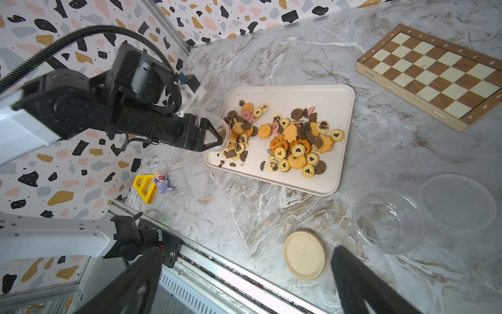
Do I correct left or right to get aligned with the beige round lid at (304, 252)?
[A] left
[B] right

B

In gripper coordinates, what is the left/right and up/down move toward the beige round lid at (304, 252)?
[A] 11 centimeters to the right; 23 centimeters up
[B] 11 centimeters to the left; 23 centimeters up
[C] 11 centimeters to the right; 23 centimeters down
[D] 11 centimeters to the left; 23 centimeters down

C

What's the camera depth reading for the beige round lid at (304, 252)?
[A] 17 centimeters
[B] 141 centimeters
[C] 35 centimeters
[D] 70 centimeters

C

